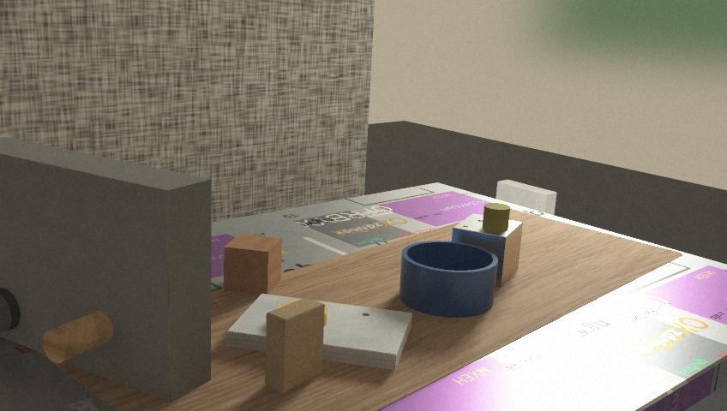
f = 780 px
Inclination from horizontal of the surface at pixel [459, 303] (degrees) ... 89
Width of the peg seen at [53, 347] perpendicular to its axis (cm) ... 2.3
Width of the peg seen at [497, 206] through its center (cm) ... 2.6
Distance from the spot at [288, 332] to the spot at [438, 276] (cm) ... 19.1
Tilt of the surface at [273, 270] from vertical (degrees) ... 0
